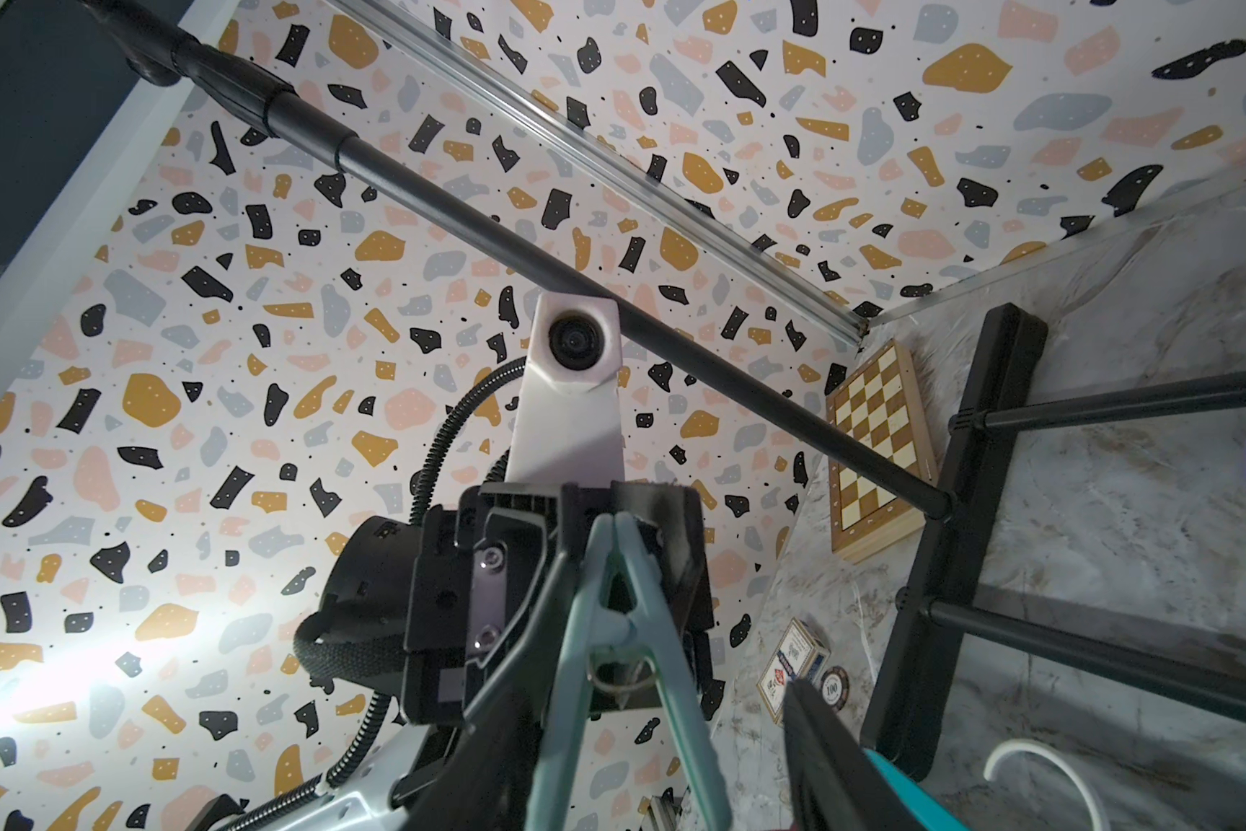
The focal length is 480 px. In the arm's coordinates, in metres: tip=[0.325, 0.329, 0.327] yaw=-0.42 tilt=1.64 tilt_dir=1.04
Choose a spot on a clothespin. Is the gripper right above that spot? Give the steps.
Clothespin: pixel (574, 674)
Where the gripper would land: (660, 706)
Error right in the picture ≈ -0.001 m
Error up in the picture ≈ -0.002 m
Picture right, in the arm's axes = (cos(yaw), sin(yaw)) = (cos(-0.42), sin(-0.42)) = (0.913, -0.408)
Picture up, in the arm's axes = (-sin(yaw), cos(yaw)) = (0.408, 0.913)
Move = error right · picture right + error up · picture up = -0.001 · (0.913, -0.408) + (-0.002) · (0.408, 0.913) = (-0.002, -0.001) m
Target = tip + move = (0.325, 0.329) + (-0.002, -0.001) = (0.323, 0.328) m
Distance to move = √((-0.002)² + (-0.001)²) = 0.002 m
Lined up (within 0.02 m)? 0.002 < 0.02, so yes
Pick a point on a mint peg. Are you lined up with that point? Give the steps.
Mint peg: pixel (619, 638)
Where the gripper would land: (660, 706)
Error right in the picture ≈ 0.006 m (measured parallel to the ground, though from here the point appears left of the landing spot)
Error up in the picture ≈ 0.004 m
Picture right, in the arm's axes = (cos(yaw), sin(yaw)) = (cos(-0.42), sin(-0.42)) = (0.913, -0.408)
Picture up, in the arm's axes = (-sin(yaw), cos(yaw)) = (0.408, 0.913)
Move = error right · picture right + error up · picture up = 0.006 · (0.913, -0.408) + 0.004 · (0.408, 0.913) = (0.007, 0.001) m
Target = tip + move = (0.325, 0.329) + (0.007, 0.001) = (0.332, 0.330) m
Distance to move = √(0.007² + 0.001²) = 0.007 m
Lined up (within 0.02 m)? 0.007 < 0.02, so yes
